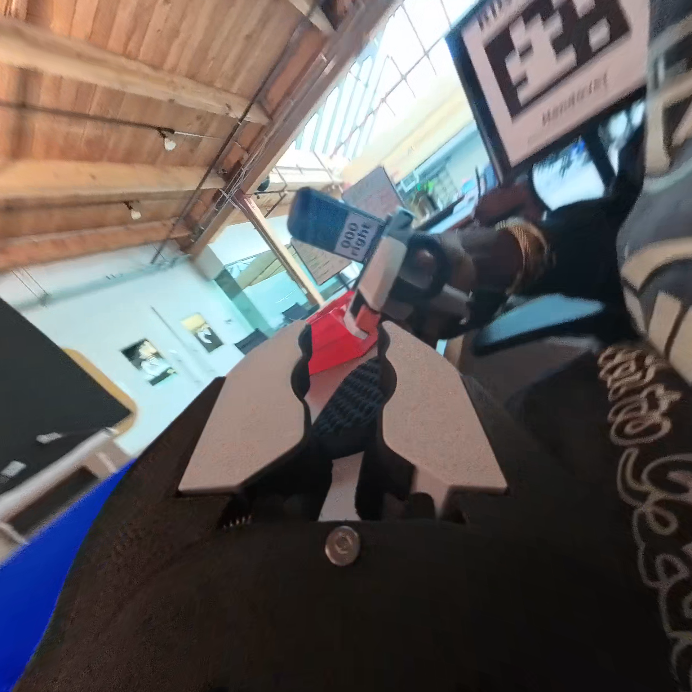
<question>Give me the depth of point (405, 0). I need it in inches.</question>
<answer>About 121.9 in from the camera.</answer>
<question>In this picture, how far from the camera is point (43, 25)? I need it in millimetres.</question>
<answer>The camera is 2011 mm from point (43, 25).</answer>
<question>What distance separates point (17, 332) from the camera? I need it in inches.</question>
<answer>About 22.8 in from the camera.</answer>
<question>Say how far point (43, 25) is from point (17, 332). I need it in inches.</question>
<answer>Roughly 117.8 in.</answer>
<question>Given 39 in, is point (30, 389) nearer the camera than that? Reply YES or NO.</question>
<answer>YES</answer>
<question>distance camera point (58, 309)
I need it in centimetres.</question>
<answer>The depth is 398.9 cm.</answer>
